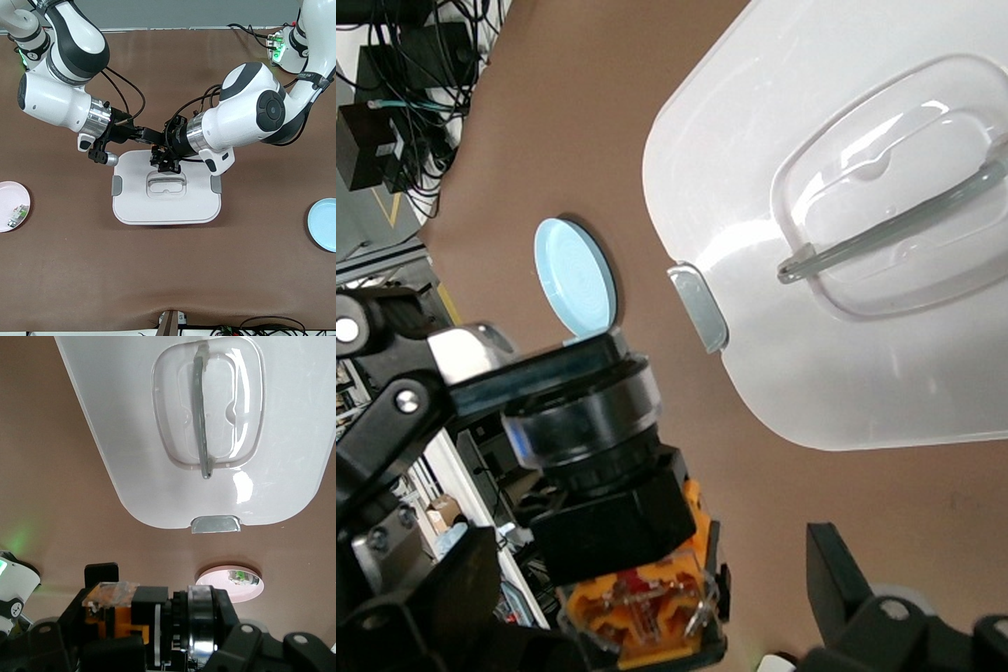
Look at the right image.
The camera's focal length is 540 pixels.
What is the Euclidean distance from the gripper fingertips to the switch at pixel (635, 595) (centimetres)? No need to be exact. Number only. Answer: 5
